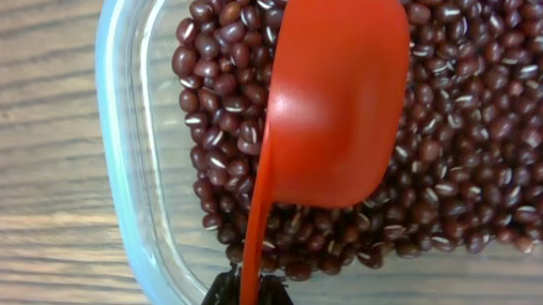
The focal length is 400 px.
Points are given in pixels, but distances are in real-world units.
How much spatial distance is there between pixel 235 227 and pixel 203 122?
3.6 cm

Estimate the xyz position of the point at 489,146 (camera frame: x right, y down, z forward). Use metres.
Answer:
(0.073, -0.002, 0.136)

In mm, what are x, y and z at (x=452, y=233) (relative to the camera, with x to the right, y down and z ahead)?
(59, 26, 132)

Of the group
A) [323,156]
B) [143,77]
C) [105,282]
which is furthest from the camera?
[105,282]

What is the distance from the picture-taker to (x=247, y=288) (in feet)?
0.256

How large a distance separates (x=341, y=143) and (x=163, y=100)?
9.3 centimetres

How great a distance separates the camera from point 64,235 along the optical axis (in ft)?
0.585

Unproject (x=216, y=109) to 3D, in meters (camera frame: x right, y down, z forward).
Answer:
(-0.017, -0.013, 0.125)

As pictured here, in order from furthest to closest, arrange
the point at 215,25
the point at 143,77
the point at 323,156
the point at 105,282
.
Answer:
1. the point at 105,282
2. the point at 143,77
3. the point at 215,25
4. the point at 323,156

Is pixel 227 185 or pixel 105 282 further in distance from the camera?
pixel 105 282

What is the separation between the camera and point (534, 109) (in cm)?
13.3

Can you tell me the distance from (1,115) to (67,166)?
36mm

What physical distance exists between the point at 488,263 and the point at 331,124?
0.120 m

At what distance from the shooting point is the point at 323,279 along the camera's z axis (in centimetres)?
17.5

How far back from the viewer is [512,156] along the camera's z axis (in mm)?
134

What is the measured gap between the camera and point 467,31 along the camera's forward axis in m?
0.131

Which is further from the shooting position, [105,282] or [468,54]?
[105,282]

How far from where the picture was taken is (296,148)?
0.308 feet

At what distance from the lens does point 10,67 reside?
0.164m

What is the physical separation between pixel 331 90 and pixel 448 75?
6.2 cm

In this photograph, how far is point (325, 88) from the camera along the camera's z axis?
0.092 metres

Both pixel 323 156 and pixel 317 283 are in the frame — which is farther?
pixel 317 283
